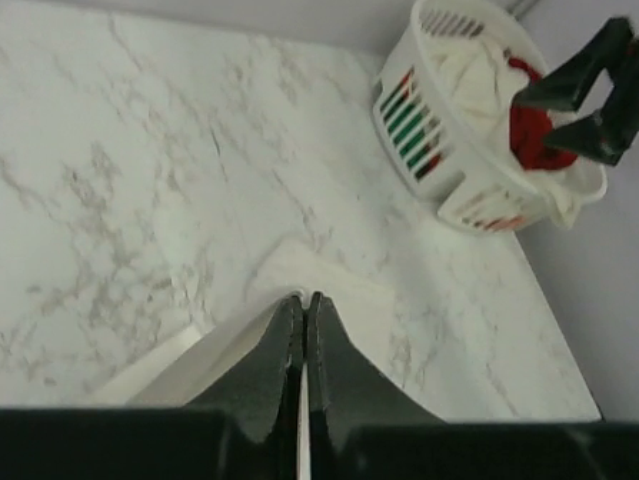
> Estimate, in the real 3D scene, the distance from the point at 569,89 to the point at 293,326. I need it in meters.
Roughly 0.524 meters.
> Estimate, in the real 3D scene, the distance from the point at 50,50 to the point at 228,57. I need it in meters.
Roughly 0.246 meters.
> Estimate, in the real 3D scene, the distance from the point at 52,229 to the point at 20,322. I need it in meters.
Roughly 0.104 meters.
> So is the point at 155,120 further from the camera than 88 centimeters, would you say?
No.
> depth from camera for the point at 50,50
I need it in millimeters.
Roughly 670 millimeters.
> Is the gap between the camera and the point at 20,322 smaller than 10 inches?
No.
